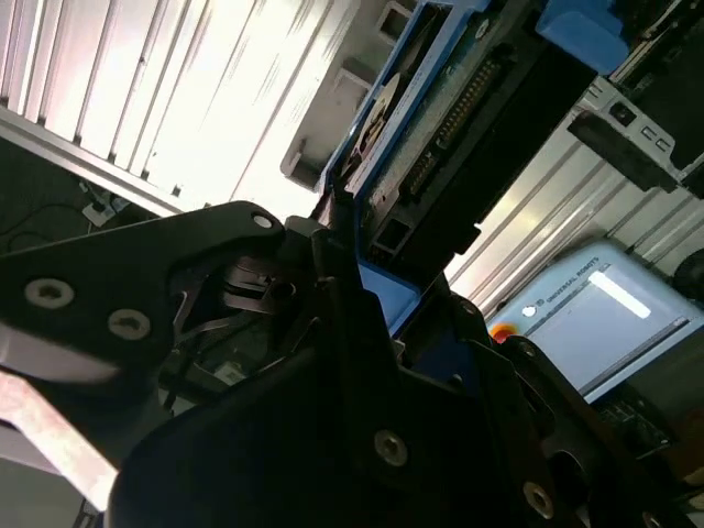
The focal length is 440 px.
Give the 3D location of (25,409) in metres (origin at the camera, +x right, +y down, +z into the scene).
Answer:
(-0.048, 0.022, 0.064)

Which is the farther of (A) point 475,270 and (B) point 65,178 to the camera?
(B) point 65,178

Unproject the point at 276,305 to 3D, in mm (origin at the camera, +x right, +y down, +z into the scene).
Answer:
(-18, 11, 109)

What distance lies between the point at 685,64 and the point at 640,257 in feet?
0.809

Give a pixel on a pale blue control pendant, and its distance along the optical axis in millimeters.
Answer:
(615, 320), 570 millimeters

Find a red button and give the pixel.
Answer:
[501, 329]

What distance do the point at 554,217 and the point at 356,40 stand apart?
31.0 centimetres

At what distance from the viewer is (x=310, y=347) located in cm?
8.8

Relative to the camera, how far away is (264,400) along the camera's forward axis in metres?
0.070

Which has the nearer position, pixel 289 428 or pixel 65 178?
pixel 289 428

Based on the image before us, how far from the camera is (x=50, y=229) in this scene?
151.0 cm

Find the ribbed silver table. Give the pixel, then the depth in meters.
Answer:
(166, 88), 0.464 meters

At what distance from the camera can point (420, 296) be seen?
12.8 cm

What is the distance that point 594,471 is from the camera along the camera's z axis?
0.092m

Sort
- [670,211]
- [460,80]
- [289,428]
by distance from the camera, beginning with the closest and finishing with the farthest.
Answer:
[289,428], [460,80], [670,211]

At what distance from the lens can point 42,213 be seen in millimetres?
1477

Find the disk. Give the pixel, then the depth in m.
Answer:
[441, 120], 0.115 m

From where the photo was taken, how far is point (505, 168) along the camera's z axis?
11.2cm

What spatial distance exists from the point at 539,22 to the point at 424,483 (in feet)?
0.315

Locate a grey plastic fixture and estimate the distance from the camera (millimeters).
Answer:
(319, 147), 482 millimeters

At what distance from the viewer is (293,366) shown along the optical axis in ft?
0.257

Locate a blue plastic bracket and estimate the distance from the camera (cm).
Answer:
[388,295], 12.3 cm

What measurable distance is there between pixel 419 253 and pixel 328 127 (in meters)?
0.376
